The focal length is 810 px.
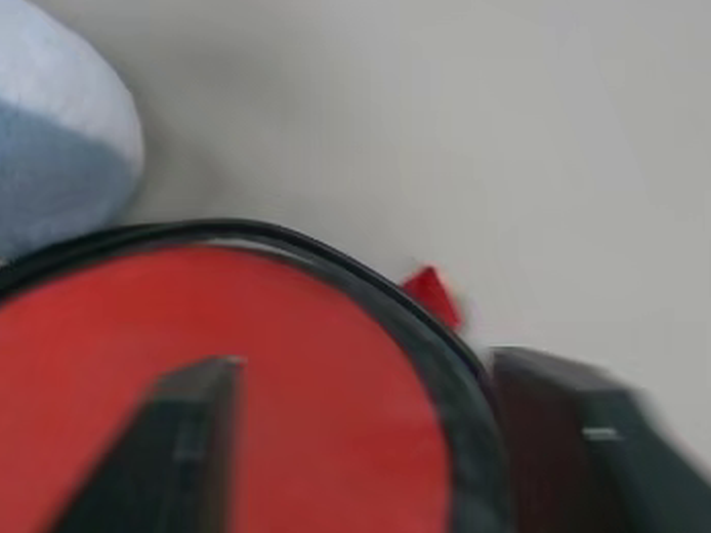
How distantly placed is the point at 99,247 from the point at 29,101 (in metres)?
0.05

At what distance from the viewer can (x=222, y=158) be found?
0.953ft

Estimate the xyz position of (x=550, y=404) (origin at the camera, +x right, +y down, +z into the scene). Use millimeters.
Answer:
(20, 14, 85)

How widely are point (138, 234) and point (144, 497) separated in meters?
0.20

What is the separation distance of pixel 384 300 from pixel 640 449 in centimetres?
17.9

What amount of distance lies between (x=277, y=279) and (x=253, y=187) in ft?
0.15

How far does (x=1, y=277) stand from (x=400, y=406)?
0.13 metres

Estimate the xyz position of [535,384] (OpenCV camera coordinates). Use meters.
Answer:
(0.019, 0.013, 0.090)

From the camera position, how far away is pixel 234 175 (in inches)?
11.31

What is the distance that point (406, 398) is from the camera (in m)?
0.24

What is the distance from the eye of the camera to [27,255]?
0.25 meters

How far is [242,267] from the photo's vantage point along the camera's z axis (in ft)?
0.83

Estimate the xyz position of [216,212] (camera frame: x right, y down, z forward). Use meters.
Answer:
(-0.048, -0.019, 0.277)

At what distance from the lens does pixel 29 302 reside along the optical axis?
238 mm

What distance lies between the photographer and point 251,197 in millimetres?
282

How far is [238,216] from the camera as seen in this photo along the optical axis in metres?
0.28

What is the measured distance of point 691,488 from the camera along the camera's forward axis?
7.1cm

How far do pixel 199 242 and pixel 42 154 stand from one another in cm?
5.6
